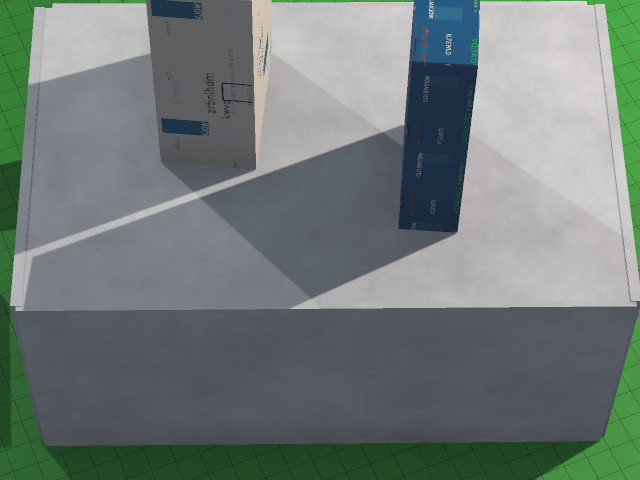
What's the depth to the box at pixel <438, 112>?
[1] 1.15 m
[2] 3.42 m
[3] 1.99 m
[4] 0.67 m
[1] 1.15 m

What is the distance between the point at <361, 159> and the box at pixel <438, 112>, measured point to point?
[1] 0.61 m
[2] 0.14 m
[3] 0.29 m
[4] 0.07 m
[2] 0.14 m

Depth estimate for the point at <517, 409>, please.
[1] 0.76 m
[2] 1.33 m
[2] 1.33 m

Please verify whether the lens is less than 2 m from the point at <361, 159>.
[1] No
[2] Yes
[2] Yes

